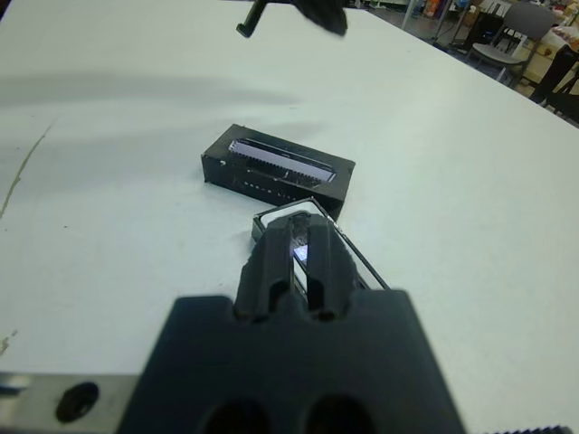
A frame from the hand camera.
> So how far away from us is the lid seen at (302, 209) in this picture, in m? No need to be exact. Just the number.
0.18
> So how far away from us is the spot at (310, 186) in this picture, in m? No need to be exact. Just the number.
0.20
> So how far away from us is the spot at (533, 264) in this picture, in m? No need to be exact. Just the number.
0.22
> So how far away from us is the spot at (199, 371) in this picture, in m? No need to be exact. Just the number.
0.05
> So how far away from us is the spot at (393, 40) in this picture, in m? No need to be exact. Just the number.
0.57
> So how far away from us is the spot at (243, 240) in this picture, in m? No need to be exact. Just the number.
0.19
